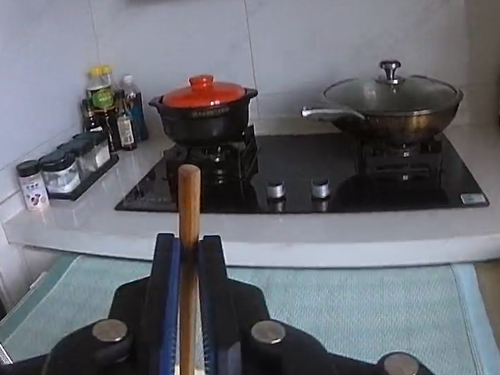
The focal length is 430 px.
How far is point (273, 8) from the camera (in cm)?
113.7
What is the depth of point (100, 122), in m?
1.221
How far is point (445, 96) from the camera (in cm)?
75.7
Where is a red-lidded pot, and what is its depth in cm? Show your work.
Location: (206, 112)
Endpoints: (189, 146), (210, 75)
Size in the image = sqrt((210 - 189)**2 + (146 - 75)**2) = 74 px
True size ~ 16.8 cm
Depth = focal length * true size / size in the image = 430 * 16.8 / 74 = 97.6 cm
